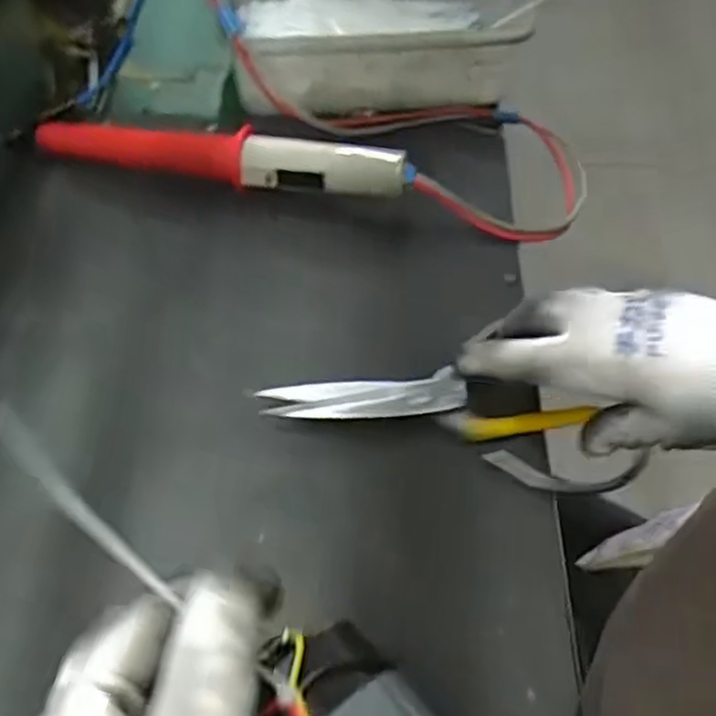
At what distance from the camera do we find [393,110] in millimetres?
534

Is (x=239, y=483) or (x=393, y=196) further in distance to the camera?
(x=393, y=196)

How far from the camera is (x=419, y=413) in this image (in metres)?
0.39

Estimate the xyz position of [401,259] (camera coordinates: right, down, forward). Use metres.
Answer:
(0.029, -0.065, 0.473)

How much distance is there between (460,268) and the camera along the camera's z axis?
0.47 m

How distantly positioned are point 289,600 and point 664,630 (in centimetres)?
18.4

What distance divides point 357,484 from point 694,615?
0.20 meters

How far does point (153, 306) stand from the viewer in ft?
1.40

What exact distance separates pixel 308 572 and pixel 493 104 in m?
0.38

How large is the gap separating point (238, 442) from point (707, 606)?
0.24 metres

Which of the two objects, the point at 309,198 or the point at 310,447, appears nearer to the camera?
the point at 310,447

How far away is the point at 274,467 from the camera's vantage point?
0.37m

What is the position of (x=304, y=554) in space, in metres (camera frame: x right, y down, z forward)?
(-0.026, 0.097, 0.353)

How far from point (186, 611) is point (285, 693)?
5.0 cm

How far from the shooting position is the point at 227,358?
1.341 ft

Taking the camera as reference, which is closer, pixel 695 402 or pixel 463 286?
pixel 695 402

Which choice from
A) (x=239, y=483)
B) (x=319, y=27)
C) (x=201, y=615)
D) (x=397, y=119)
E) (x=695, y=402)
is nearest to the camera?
(x=201, y=615)

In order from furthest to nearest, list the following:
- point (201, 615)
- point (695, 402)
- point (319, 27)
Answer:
1. point (319, 27)
2. point (695, 402)
3. point (201, 615)

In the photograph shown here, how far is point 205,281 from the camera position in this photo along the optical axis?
0.44m

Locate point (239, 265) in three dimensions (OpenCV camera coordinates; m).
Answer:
(-0.074, -0.058, 0.450)

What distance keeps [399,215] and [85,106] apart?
0.840 feet

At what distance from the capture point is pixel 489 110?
1.761 feet

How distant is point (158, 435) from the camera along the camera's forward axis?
375 mm
